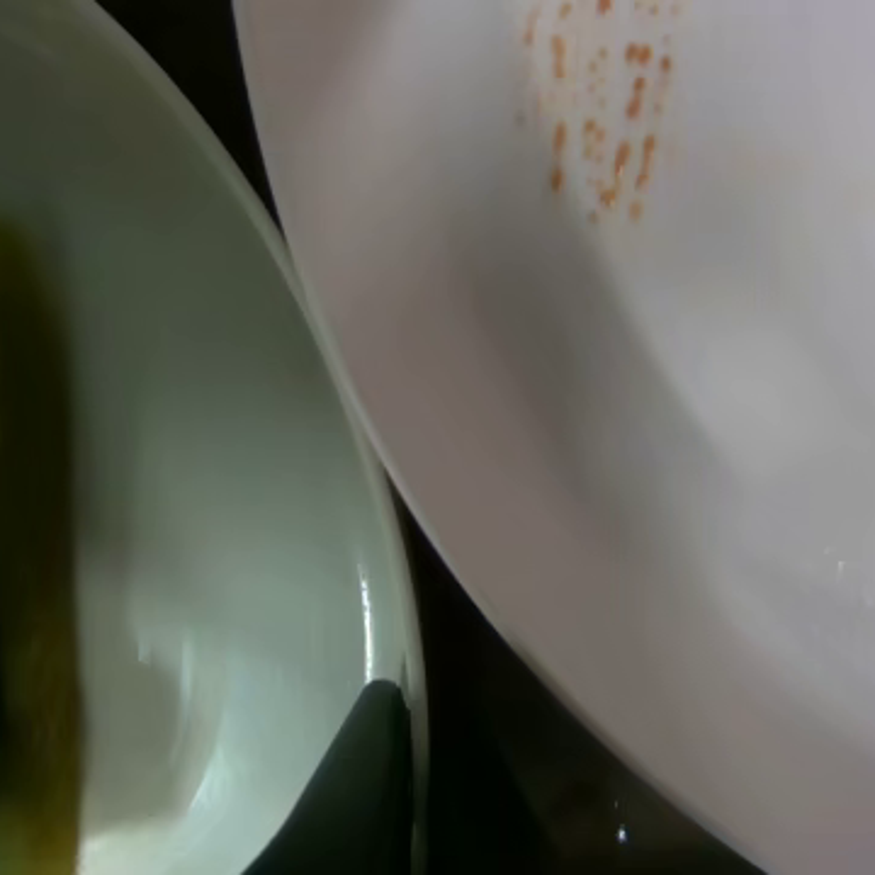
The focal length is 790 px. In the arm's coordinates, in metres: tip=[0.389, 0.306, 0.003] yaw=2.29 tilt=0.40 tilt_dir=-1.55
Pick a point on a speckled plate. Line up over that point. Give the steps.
Speckled plate: pixel (747, 256)
Going straight down, the gripper lands at: (432, 690)
Offset right in the image ≈ 0.035 m
Offset up in the image ≈ 0.055 m
Image right, in the arm's axes = (cos(yaw), sin(yaw)) = (cos(2.29), sin(2.29)) = (-0.659, 0.752)
Image up, in the arm's axes = (-sin(yaw), cos(yaw)) = (-0.752, -0.659)
Move = offset right × image right + offset up × image up = 0.035 × (-0.659, 0.752) + 0.055 × (-0.752, -0.659) = (-0.064, -0.010) m
Goal = tip + move = (0.389, 0.306) + (-0.064, -0.010) = (0.325, 0.296) m
Length of the move = √((-0.064)² + (-0.010)²) = 0.065 m
Lined up to begin with (within 0.02 m)? 0.065 ≥ 0.02, so no
